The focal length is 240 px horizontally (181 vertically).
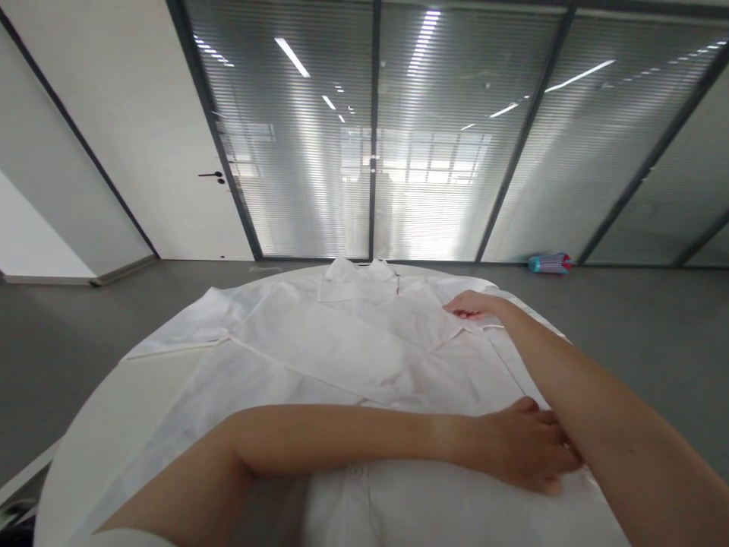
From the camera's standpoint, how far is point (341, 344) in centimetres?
43.1

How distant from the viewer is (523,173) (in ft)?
6.038

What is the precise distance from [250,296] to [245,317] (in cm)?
9.1

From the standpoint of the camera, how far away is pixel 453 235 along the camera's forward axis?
298.4 cm

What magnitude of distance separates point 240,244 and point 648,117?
350.6cm

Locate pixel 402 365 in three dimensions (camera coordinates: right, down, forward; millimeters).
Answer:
(62, 197, 384)

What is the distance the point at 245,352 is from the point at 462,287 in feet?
1.684

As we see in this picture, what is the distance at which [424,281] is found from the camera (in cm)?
63.9

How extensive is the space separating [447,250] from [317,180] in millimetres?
2318

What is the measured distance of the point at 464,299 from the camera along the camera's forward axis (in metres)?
0.468

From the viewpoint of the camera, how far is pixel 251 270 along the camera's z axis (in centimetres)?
214.0

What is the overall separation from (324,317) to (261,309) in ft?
0.458

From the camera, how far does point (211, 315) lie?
0.521 meters

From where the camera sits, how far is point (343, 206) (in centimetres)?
449.9

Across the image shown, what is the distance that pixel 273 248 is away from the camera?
389.7cm

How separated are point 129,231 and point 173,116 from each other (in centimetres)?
140.6

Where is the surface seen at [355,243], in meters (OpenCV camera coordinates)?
(-0.145, -0.745, 4.489)

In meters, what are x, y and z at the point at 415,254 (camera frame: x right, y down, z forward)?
(0.739, -0.357, 3.340)
